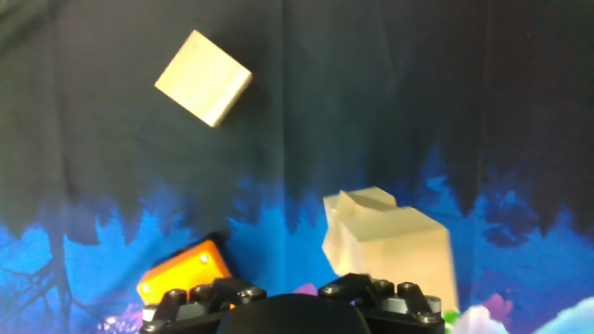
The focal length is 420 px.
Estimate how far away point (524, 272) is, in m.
0.485
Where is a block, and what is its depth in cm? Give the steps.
Location: (205, 79)
Endpoints: (173, 57), (234, 101)
Span in pixels = √((234 − 173)² + (101 − 57)²) = 75 px
Actual span ≈ 6.4 cm
Distance = focal length × actual span / span in pixels = 420 × 6.4 / 75 = 35.8 cm
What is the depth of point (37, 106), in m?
0.410
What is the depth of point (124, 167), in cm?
42.5
